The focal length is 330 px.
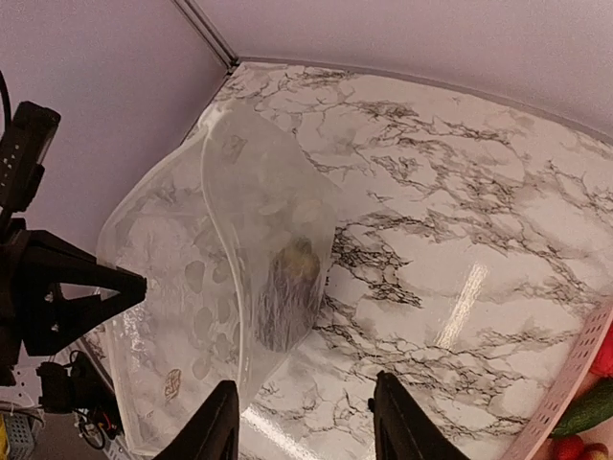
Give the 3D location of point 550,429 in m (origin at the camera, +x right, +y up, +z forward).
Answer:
(0.218, -0.175, 0.190)

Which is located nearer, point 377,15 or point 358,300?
point 358,300

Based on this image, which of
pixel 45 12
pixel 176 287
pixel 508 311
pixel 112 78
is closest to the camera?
pixel 176 287

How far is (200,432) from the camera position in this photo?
0.064m

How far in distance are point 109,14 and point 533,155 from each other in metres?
0.763

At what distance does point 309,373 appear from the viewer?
0.380 metres

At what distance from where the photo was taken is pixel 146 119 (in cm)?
63.9

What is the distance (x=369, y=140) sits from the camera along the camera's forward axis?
47.1cm

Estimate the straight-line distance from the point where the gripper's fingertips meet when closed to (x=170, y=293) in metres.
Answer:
0.144

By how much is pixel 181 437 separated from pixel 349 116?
1.662 feet

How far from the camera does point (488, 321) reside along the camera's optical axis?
1.050 ft

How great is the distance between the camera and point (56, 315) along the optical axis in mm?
153

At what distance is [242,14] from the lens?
568 mm

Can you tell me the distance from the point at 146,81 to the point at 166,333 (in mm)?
597

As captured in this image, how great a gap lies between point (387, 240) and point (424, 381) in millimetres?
179

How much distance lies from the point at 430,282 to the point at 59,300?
363mm

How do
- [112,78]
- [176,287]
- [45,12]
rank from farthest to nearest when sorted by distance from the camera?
[112,78] → [45,12] → [176,287]

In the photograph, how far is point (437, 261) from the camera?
370 mm

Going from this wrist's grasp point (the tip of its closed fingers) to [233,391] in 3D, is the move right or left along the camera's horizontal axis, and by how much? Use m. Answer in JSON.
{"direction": "left", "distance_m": 0.020}

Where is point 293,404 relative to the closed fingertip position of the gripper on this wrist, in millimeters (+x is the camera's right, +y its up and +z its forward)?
(-7, -168, 278)

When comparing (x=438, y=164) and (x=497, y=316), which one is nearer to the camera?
(x=497, y=316)

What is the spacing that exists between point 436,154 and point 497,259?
0.165 metres

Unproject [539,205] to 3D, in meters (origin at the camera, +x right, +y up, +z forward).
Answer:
(0.302, 0.027, 0.337)

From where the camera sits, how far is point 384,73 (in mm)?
515

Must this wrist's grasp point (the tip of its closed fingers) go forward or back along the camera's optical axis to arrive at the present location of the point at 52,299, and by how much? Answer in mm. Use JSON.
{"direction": "forward", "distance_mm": 55}

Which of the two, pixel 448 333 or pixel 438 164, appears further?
pixel 438 164

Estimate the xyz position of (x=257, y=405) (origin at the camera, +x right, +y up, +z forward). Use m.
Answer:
(-0.054, -0.233, 0.388)
